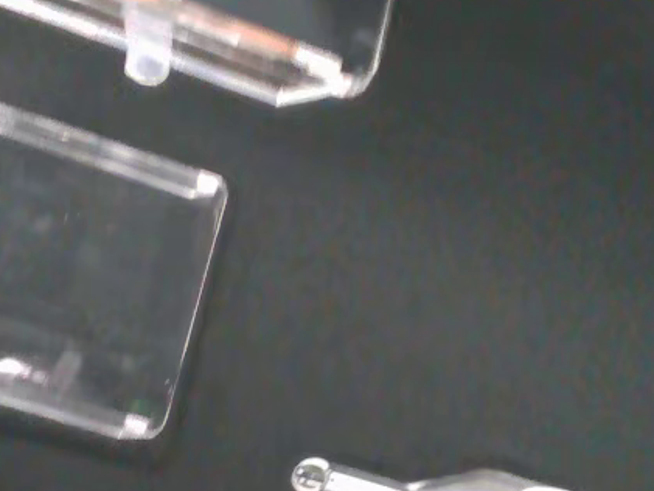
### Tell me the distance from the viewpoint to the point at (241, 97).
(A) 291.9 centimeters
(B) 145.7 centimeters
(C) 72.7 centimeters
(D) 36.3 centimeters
D

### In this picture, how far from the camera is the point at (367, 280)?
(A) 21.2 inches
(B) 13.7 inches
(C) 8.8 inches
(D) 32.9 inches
B

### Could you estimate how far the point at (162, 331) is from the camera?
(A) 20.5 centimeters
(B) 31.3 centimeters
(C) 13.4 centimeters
B

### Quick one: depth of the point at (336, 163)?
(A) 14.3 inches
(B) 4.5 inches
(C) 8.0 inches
A

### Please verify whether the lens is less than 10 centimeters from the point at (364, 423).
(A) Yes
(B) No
B

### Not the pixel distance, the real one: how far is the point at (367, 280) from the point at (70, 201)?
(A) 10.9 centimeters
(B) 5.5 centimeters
A

